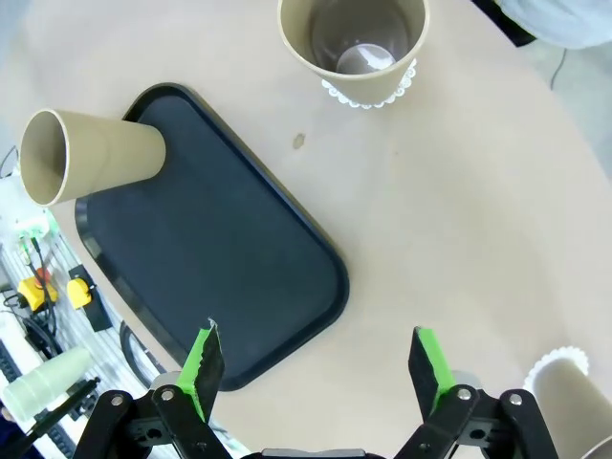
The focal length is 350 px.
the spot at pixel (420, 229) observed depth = 33.2 centimeters
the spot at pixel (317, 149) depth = 33.6 centimeters
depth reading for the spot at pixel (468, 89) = 29.1 centimeters
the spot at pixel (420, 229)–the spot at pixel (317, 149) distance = 12.9 centimeters
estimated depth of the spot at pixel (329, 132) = 33.0 centimeters
